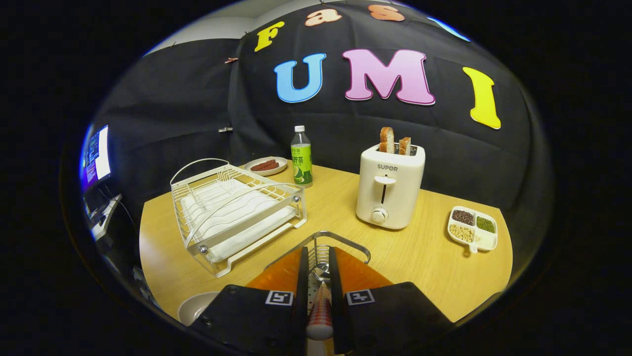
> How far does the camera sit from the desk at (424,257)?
The desk at (424,257) lies at roughly 21.5 cm from the camera.
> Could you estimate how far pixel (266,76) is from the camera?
Along the camera's viewing axis, pixel (266,76) is 70.7 cm out.
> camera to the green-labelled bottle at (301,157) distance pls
The range from the camera to the green-labelled bottle at (301,157) is 46.3 cm.
